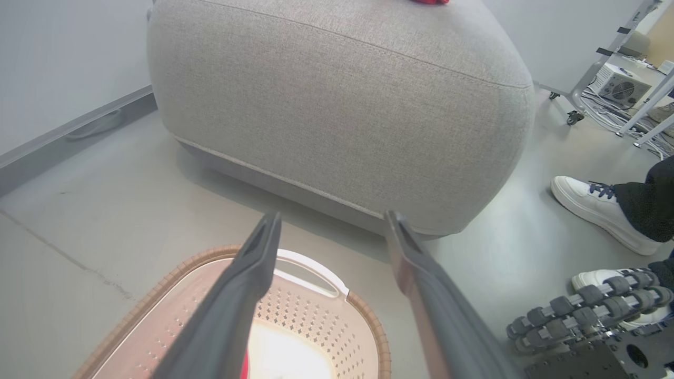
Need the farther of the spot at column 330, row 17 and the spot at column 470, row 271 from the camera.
spot at column 470, row 271
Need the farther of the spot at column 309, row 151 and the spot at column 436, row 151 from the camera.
spot at column 309, row 151
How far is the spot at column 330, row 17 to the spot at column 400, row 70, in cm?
10.2
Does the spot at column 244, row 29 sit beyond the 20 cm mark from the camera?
Yes
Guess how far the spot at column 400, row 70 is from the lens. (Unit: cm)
27.2
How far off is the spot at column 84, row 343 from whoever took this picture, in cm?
30.4
